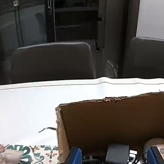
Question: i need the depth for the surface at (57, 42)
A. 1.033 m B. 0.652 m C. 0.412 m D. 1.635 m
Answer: B

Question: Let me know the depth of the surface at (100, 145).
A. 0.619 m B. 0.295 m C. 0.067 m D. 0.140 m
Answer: B

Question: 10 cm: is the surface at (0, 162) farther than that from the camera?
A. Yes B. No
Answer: A

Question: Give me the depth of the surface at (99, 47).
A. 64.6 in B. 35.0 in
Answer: A

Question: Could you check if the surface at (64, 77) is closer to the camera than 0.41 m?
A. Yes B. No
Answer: B

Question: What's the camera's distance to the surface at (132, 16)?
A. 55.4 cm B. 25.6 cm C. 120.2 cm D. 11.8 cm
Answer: C

